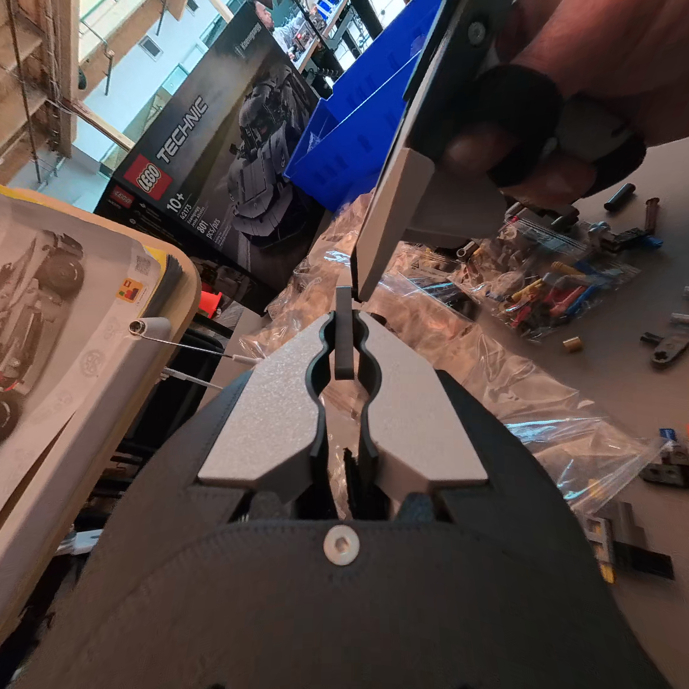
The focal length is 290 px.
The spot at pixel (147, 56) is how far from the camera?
486.0 centimeters, roughly.

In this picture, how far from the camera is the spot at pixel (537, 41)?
10.5 centimeters.

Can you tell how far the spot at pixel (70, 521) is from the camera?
20.3 centimeters, roughly.

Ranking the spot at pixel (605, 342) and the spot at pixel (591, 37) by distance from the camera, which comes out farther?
the spot at pixel (605, 342)

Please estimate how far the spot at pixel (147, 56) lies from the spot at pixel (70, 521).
749.4 centimeters or so.

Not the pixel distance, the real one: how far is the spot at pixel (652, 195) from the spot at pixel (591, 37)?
approx 14.0 centimeters

